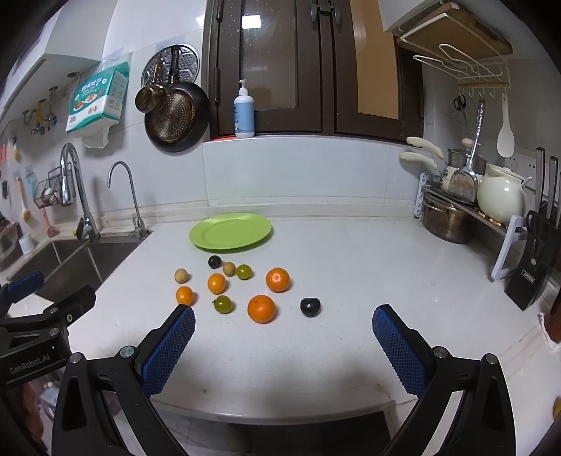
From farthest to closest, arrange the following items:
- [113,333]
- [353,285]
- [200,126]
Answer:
[200,126] > [353,285] > [113,333]

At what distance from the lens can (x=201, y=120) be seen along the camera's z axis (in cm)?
51.0

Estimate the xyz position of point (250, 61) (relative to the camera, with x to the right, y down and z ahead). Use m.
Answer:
(-0.106, -0.581, 0.516)

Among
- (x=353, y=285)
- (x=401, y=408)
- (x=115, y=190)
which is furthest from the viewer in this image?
(x=115, y=190)

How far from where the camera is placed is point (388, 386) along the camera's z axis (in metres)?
0.191

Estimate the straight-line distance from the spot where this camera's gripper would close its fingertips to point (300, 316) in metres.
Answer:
0.197

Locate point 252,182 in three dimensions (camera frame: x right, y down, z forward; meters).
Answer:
(-0.094, -0.176, 0.630)

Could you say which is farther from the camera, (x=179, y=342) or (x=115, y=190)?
(x=115, y=190)

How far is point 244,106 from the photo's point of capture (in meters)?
0.525

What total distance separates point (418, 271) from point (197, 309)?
437mm

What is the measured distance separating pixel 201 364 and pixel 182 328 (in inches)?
7.29

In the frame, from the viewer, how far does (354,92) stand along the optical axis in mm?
554

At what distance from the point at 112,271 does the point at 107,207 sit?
41.6 cm

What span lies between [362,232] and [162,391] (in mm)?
565

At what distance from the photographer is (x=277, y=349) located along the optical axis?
257 mm

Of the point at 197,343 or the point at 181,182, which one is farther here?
the point at 181,182

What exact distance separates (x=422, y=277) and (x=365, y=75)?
2.130ft

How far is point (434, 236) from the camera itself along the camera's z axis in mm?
542

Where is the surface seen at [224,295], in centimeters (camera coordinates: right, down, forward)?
(-10.1, 9.2, 35.1)

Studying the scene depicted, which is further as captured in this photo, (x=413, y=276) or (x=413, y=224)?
(x=413, y=224)

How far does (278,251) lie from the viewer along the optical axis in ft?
1.579

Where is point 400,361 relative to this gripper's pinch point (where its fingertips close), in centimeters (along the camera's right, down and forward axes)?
(5.0, 1.6, -5.7)

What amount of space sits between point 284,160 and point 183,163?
31.4 centimetres

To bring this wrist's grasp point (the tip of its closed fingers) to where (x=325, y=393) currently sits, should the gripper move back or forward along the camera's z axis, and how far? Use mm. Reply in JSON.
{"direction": "forward", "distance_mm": 66}

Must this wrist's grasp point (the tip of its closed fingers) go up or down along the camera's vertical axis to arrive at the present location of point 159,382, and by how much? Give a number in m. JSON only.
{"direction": "down", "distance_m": 0.021}

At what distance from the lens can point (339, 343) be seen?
260 mm

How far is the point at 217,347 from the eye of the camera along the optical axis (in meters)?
0.254
